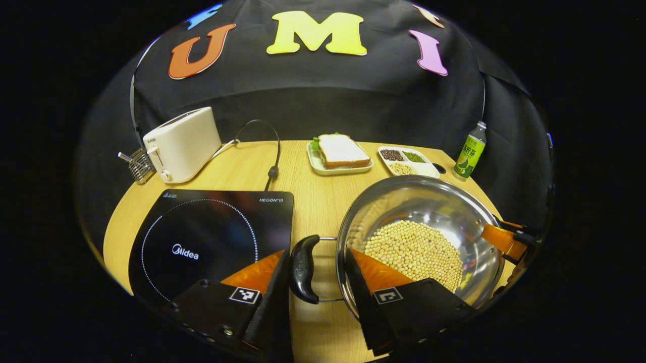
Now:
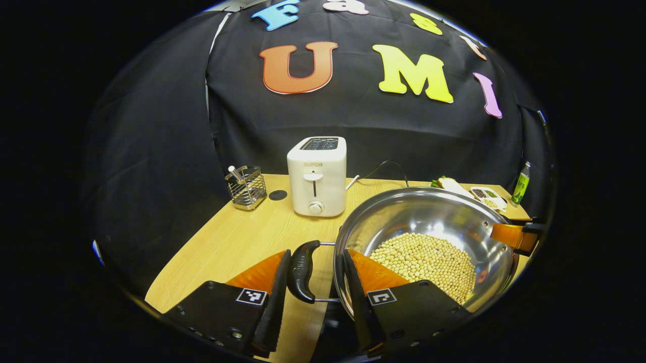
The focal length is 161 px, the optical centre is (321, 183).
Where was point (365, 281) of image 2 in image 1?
on the gripper
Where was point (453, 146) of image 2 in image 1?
[367, 99]
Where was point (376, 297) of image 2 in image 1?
on the gripper
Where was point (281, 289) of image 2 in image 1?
on the gripper
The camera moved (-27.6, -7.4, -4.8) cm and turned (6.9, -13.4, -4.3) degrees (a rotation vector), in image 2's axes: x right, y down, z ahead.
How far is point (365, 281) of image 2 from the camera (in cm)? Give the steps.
Same point in image 1: it moves with the camera, so can't triangulate
Estimated depth ≈ 8.1 cm
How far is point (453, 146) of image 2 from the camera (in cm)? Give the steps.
Same point in image 1: (367, 99)
Lens distortion: too large to triangulate
Estimated depth ≈ 49.5 cm
